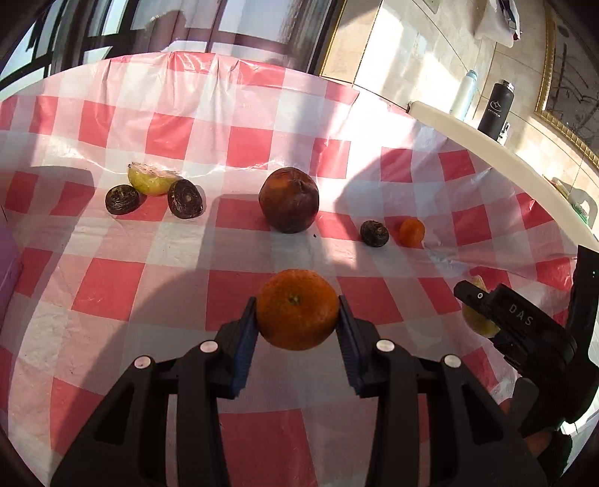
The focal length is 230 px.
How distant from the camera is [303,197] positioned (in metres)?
0.212

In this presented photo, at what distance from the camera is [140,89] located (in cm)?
17.3

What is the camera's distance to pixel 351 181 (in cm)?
31.6

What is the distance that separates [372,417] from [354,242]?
189 millimetres

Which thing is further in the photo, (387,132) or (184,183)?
(387,132)

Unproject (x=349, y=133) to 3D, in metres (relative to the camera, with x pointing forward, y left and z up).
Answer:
(0.286, -0.070, 0.156)

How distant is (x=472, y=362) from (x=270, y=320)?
22.5 cm

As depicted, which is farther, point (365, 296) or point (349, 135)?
point (349, 135)

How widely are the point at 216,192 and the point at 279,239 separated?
0.341 ft

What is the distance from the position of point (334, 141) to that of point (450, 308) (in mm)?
260

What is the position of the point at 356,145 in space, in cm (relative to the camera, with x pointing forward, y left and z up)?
(29.6, -8.1, 14.2)

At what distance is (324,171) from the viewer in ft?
1.006

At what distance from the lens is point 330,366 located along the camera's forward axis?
143mm

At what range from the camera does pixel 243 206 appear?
25.6 cm

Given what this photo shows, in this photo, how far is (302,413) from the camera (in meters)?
0.113

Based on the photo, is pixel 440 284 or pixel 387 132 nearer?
pixel 440 284

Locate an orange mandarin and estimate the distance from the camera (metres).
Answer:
(298, 309), 0.094 metres

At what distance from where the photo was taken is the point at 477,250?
9.92 inches
